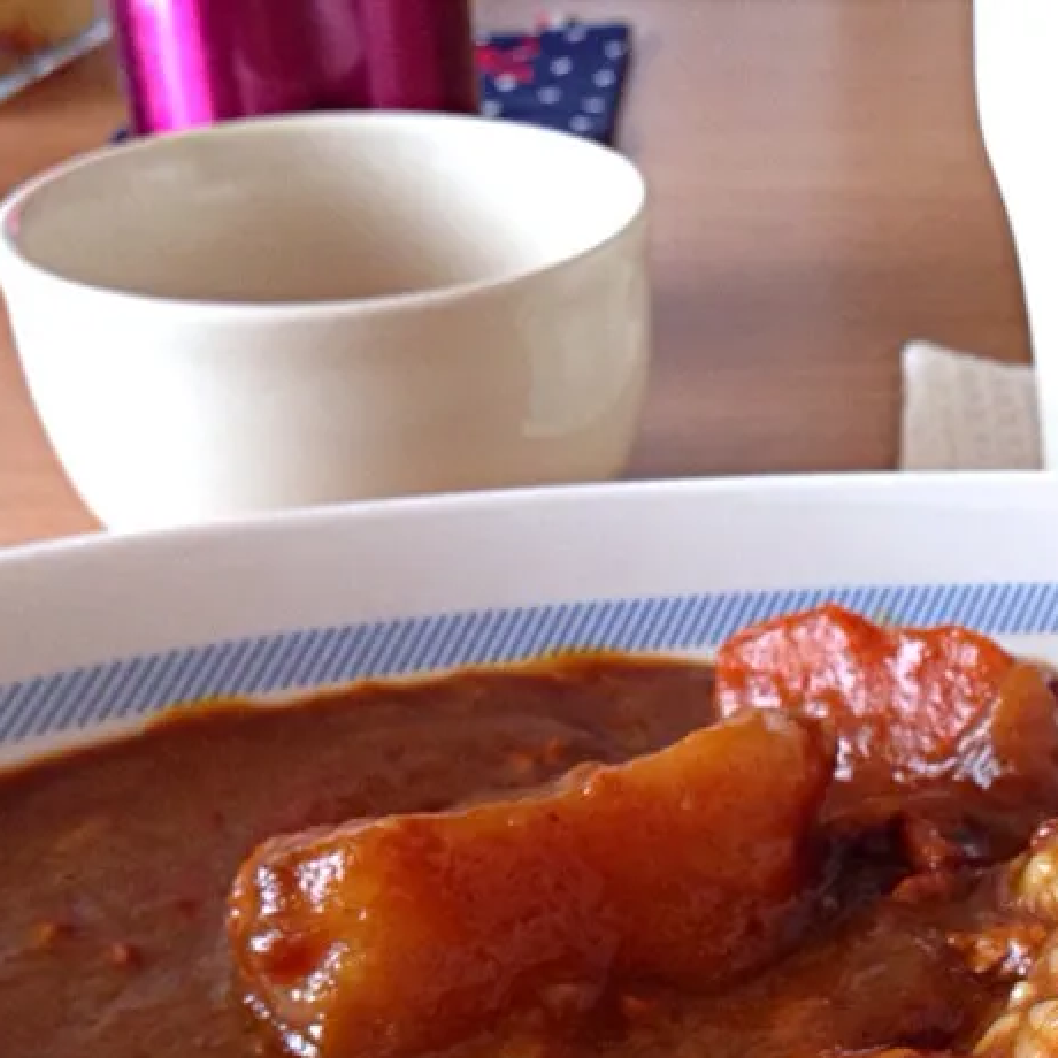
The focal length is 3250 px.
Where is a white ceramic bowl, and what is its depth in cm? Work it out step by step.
Position in the image: (327, 311)
Edge pixels: (14, 325), (645, 297)
Apparent size = √((645 - 14)² + (325 - 297)²) = 632 px
True size ≈ 9.2 cm
Depth = focal length × true size / apparent size = 3250 × 9.2 / 632 = 47.3 cm
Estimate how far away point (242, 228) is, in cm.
51.3
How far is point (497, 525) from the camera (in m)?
0.451
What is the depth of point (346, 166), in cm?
51.7
